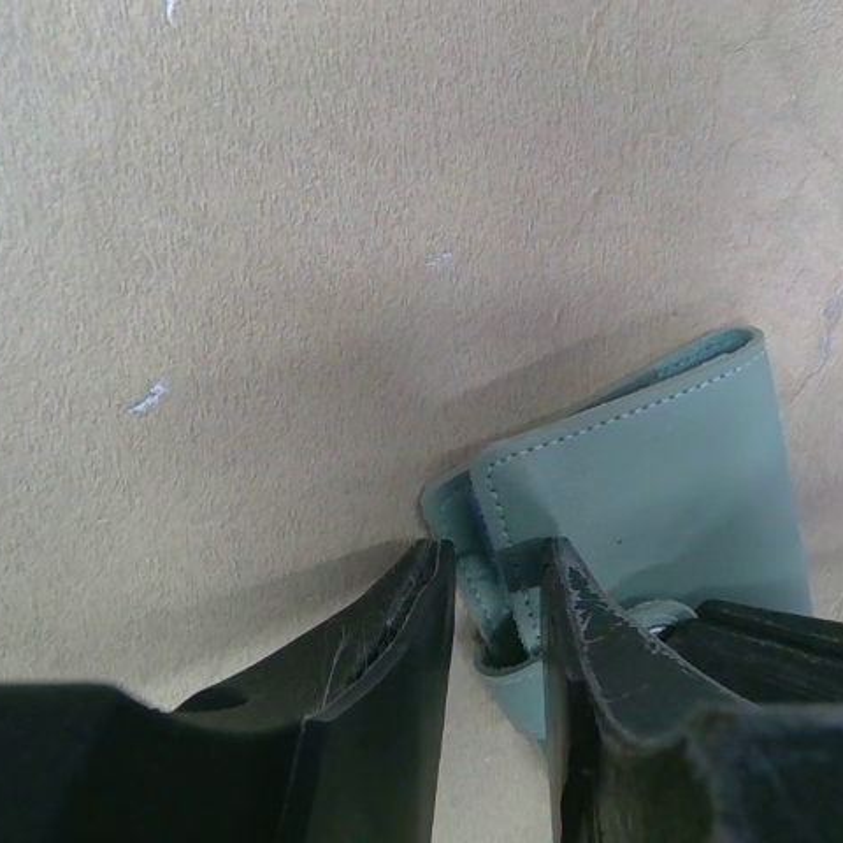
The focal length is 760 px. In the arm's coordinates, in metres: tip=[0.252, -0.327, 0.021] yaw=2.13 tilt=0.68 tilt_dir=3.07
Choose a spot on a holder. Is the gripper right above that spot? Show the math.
Holder: pixel (659, 476)
Spot straight below the gripper: (495, 556)
Offset right in the picture ≈ 0.035 m
Offset up in the picture ≈ 0.012 m
Picture right, in the arm's axes = (cos(yaw), sin(yaw)) = (cos(2.13), sin(2.13)) = (-0.531, 0.848)
Picture up, in the arm's axes = (-sin(yaw), cos(yaw)) = (-0.848, -0.531)
Move = offset right × picture right + offset up × picture up = 0.035 × (-0.531, 0.848) + 0.012 × (-0.848, -0.531) = (-0.029, 0.023) m
Target = tip + move = (0.252, -0.327) + (-0.029, 0.023) = (0.223, -0.304) m
Length of the move = √((-0.029)² + 0.023²) = 0.037 m
Lined up (within 0.02 m)? 0.037 ≥ 0.02, so no
